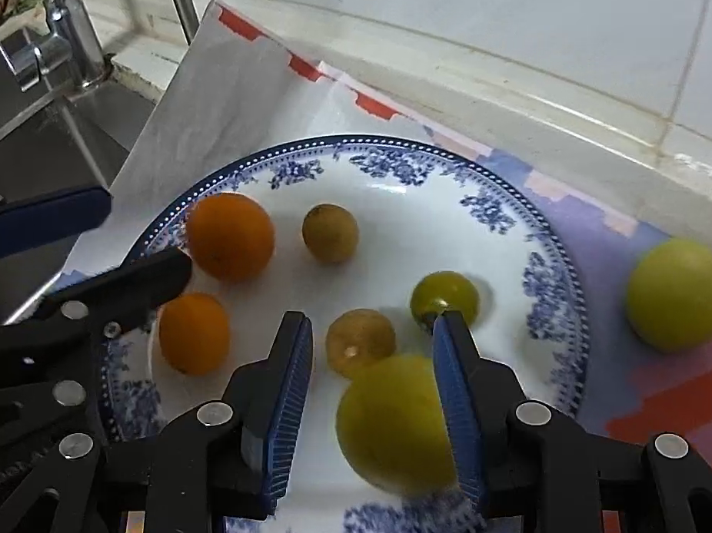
1. For the brownish round fruit @ (329, 234) to end up at the blue-patterned plate @ (550, 284), does it shift right or left?
Right.
2. Toward the big yellow-green fruit @ (393, 426) in the image: is the brownish round fruit @ (329, 234) moved up or down?
Down.
3. Which direction in the image, down or up, should the small green tomato @ (444, 297) be moved toward the big yellow-green fruit @ (393, 426)?
Down.
4. Direction check: does moving the small green tomato @ (444, 297) to the brownish round fruit @ (329, 234) mean going left or right in the image?
Left.
5. Direction check: does moving the blue-patterned plate @ (550, 284) to the big yellow-green fruit @ (393, 426) mean going left or right in the image?
Left.
6. Would the robot find the brownish round fruit @ (329, 234) too wide for its fingers, which open to 0.013 metres? Yes or no?
Yes.
7. Is the big yellow-green fruit @ (393, 426) at a smaller or larger distance from the camera than the blue-patterned plate @ (550, 284)? Say closer or farther.
Closer.
